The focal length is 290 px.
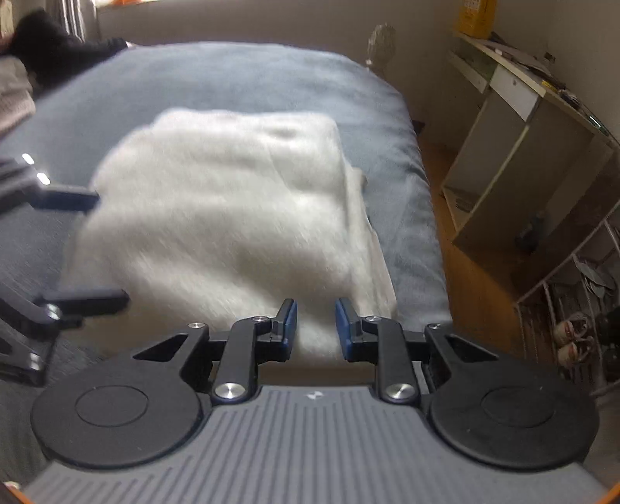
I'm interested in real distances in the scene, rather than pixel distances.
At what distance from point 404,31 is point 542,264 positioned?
4.027 ft

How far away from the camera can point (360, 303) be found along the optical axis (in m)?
0.184

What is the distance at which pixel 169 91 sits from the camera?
54.6 centimetres

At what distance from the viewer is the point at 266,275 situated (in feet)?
0.625

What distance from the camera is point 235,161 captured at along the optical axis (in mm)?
253

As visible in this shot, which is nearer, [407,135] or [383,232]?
[383,232]

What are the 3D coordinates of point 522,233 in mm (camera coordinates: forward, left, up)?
(1031, -899, 19)

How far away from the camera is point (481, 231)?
39.68 inches

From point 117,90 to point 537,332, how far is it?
158.4cm

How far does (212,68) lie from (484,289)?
1184mm

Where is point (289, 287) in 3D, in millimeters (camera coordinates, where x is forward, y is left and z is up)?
(190, 18, -33)

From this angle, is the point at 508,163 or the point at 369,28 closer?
the point at 508,163

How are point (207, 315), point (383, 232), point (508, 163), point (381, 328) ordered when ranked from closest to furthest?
point (381, 328) → point (207, 315) → point (383, 232) → point (508, 163)

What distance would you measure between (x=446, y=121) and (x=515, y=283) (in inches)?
36.25

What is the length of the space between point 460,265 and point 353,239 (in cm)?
96.7

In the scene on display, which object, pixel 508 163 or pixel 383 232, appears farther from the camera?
pixel 508 163

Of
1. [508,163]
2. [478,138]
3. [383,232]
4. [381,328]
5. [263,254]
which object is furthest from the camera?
[478,138]

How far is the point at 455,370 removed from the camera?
0.060 meters

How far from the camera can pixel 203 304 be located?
16.9cm

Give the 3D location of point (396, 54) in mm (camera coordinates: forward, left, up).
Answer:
(1214, -407, 929)

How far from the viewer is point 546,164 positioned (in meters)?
0.736

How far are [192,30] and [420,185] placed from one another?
5.203 ft

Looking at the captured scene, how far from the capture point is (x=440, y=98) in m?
1.306
